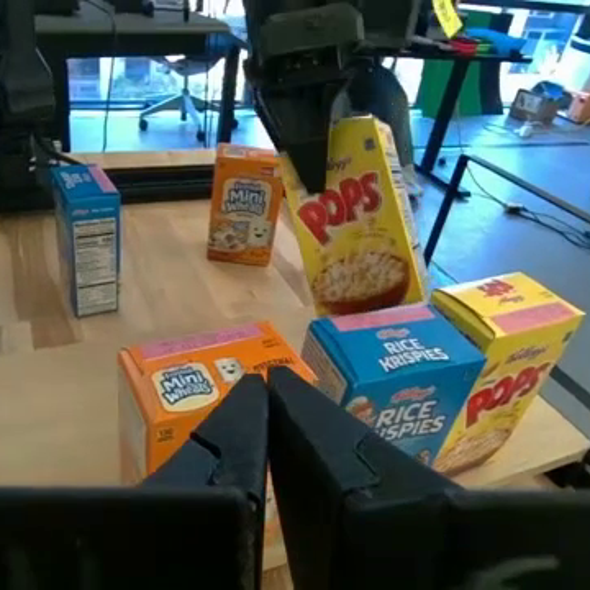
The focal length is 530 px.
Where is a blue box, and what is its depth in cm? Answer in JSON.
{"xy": [395, 363], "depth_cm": 23.1}
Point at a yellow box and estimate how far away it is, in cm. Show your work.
Pixel: (366, 272)
Edges: (295, 230), (407, 204)
Apparent span = sqrt((407 - 295)^2 + (230 - 204)^2) = 115 px
True span ≈ 7.4 cm
Distance = focal length * true span / apparent span = 530 * 7.4 / 115 = 34.1 cm
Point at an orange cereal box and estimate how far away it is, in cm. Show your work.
Pixel: (246, 182)
Edges: (239, 263), (253, 147)
Apparent span = sqrt((253 - 239)^2 + (263 - 147)^2) = 117 px
True span ≈ 12.8 cm
Distance = focal length * true span / apparent span = 530 * 12.8 / 117 = 58.0 cm
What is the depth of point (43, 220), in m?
0.643
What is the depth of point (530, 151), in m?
3.879
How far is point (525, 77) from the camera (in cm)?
448.9
